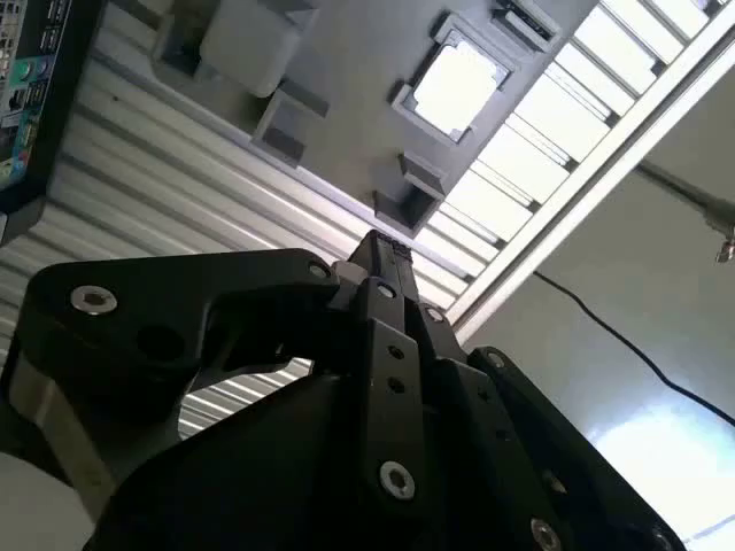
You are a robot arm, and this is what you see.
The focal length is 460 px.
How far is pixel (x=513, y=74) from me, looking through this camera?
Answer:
0.289 m
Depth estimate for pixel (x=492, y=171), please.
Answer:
0.340 m
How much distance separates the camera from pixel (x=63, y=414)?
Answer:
0.067 m
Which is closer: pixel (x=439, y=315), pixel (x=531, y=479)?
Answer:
pixel (x=531, y=479)
